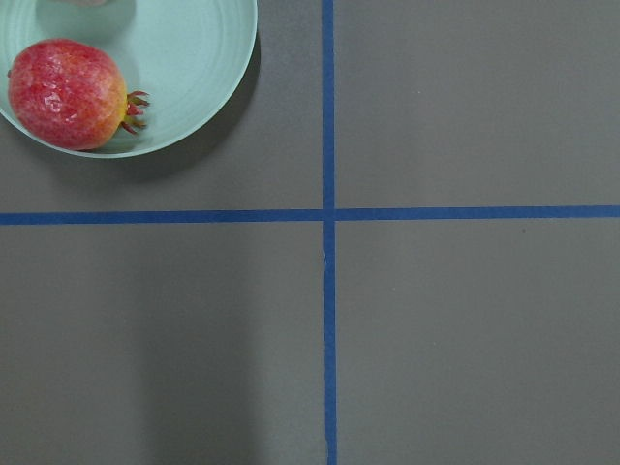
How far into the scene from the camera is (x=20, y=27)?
0.360 metres

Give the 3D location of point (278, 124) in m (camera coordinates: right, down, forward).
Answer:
(-0.027, -0.090, 0.379)

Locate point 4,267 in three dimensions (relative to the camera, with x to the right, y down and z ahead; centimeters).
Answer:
(-25.3, 3.1, 36.8)

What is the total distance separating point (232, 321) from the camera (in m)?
0.373

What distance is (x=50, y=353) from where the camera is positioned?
14.47 inches

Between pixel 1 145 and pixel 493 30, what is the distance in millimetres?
429

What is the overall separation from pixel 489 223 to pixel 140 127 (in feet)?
0.987

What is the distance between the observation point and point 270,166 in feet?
1.240

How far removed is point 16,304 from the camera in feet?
1.206

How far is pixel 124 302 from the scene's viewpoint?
371 mm

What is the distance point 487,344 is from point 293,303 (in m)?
0.169

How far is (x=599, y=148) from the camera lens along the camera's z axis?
1.271 ft

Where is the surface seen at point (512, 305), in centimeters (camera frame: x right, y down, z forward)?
(17.3, 6.4, 38.1)

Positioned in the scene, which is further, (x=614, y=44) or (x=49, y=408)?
(x=614, y=44)

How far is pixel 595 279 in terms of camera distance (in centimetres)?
38.4

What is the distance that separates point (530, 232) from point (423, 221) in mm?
93

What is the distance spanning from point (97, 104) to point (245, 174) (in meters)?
0.122

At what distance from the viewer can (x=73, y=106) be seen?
29.9 cm

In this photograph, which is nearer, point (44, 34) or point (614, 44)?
point (44, 34)

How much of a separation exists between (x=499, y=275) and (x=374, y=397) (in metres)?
0.148
